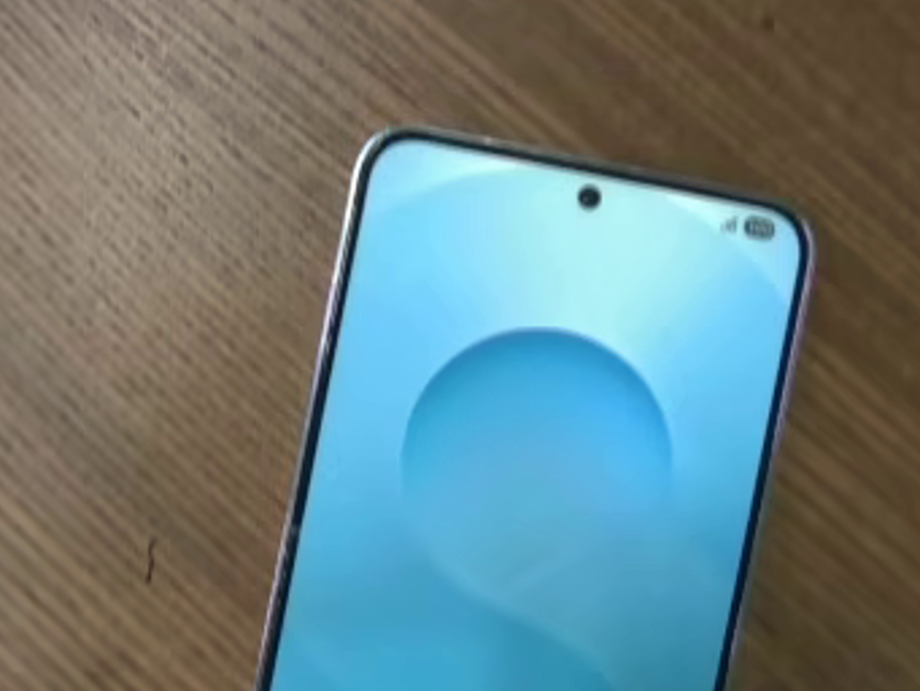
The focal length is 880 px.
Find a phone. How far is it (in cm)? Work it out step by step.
Position in the image: (565, 314)
Endpoints: (287, 533), (737, 621)
Size in pixels = √((737 − 287)² + (621 − 533)²) = 459 px
Actual size ≈ 7.4 cm
Distance from the camera = focal length × actual size / size in pixels = 880 × 7.4 / 459 = 14.2 cm
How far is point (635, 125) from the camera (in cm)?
14.4
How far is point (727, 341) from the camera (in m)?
0.14
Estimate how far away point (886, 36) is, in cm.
14.5
